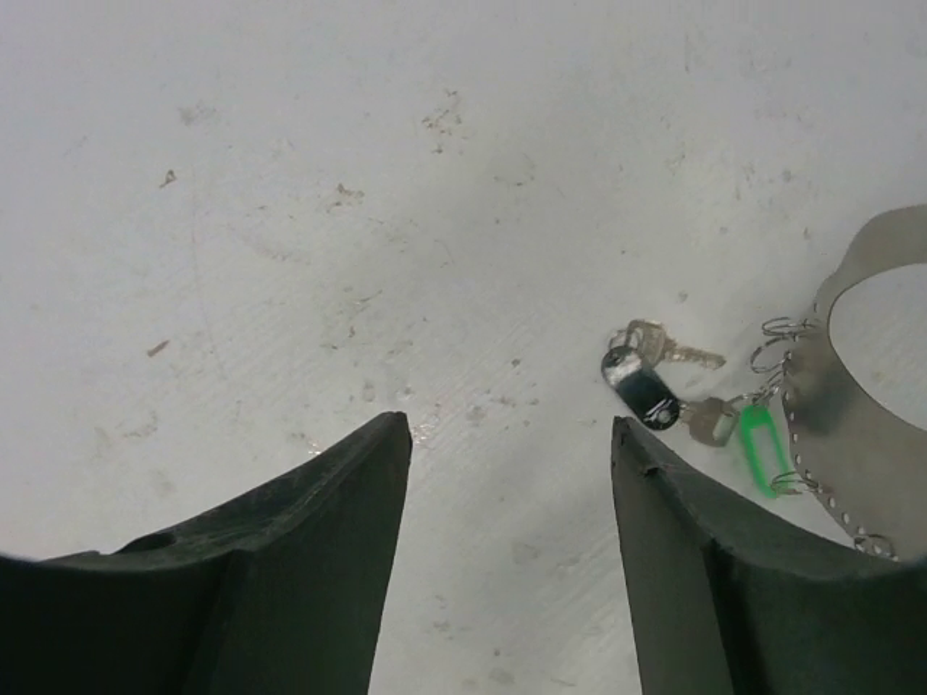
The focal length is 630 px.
my fingertips and the green tag at pixel (756, 419): how far apart? Answer: 21.2 centimeters.
The silver key at pixel (710, 419) — depth? Answer: 32.1 centimeters.
The gripper needs to line up with the silver key at pixel (710, 419); what side-to-side move does that take? Answer: Right 9.7 centimeters.
